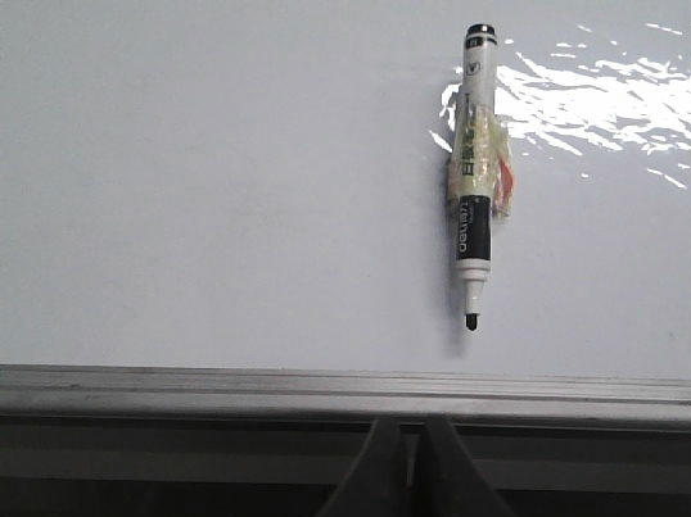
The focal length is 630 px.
Which way should the camera pan to bring the whiteboard at (193, 193) to the centre of the view, left or right?
left

If the whiteboard at (193, 193) were slid sideways to the nearer side edge of the photo, which edge would it reach, left or right?
left

